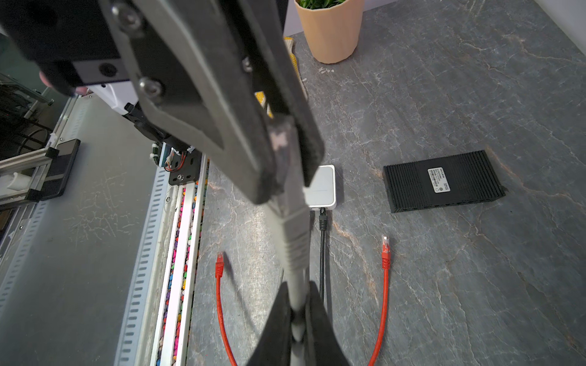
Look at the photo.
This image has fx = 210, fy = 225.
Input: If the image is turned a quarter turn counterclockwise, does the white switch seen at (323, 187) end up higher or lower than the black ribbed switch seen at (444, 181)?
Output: lower
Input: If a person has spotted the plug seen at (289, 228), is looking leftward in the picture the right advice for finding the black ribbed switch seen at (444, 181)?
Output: no
